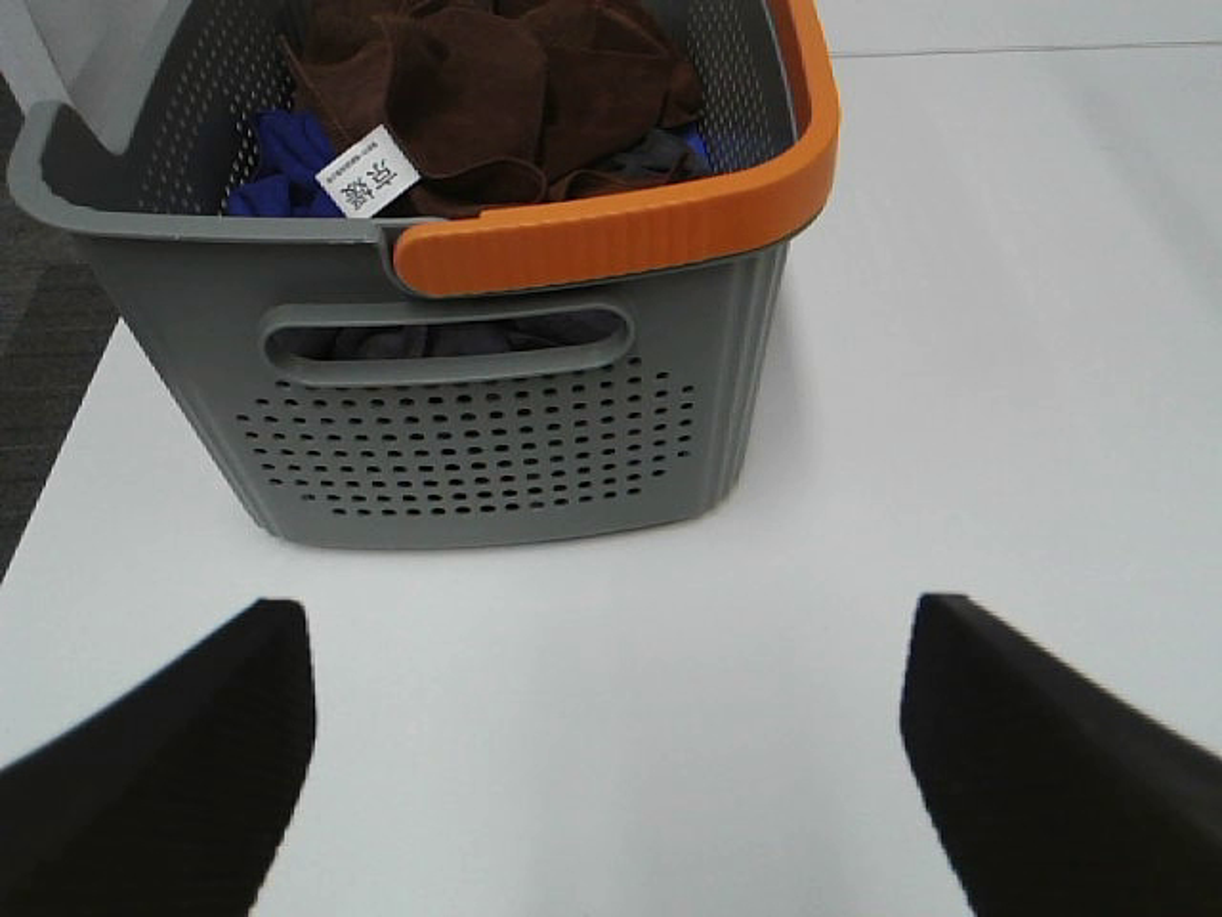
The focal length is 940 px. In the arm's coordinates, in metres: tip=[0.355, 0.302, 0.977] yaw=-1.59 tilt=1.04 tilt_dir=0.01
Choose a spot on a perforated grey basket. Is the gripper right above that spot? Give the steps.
Perforated grey basket: pixel (480, 449)
Spot straight below the gripper: below the picture
Offset right in the picture ≈ -0.051 m
Offset up in the picture ≈ 0.163 m
Picture right, in the arm's axes = (cos(yaw), sin(yaw)) = (cos(-1.59), sin(-1.59)) = (-0.019, -1.000)
Picture up, in the arm's axes = (-sin(yaw), cos(yaw)) = (1.000, -0.019)
Move = offset right × picture right + offset up × picture up = -0.051 × (-0.019, -1.000) + 0.163 × (1.000, -0.019) = (0.164, 0.048) m
New position = tip + move = (0.355, 0.302) + (0.164, 0.048) = (0.519, 0.350) m
Distance to move = √(0.164² + 0.048²) = 0.171 m
Lined up (within 0.02 m)? 0.171 ≥ 0.02, so no
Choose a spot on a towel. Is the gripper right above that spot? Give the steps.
Towel: pixel (501, 86)
Spot straight below the gripper: below the picture
Offset right in the picture ≈ -0.055 m
Offset up in the picture ≈ 0.361 m
Picture right, in the arm's axes = (cos(yaw), sin(yaw)) = (cos(-1.59), sin(-1.59)) = (-0.019, -1.000)
Picture up, in the arm's axes = (-sin(yaw), cos(yaw)) = (1.000, -0.019)
Move = offset right × picture right + offset up × picture up = -0.055 × (-0.019, -1.000) + 0.361 × (1.000, -0.019) = (0.362, 0.048) m
New position = tip + move = (0.355, 0.302) + (0.362, 0.048) = (0.717, 0.350) m
Distance to move = √(0.362² + 0.048²) = 0.365 m
Lined up (within 0.02 m)? 0.365 ≥ 0.02, so no
